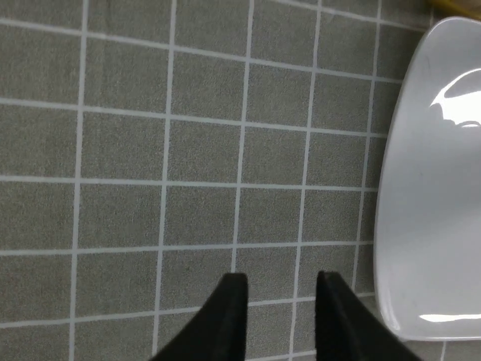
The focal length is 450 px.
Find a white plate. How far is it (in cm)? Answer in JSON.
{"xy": [479, 241], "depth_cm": 37.1}
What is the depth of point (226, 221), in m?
0.29
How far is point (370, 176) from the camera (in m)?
0.34
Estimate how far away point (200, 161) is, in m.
0.28
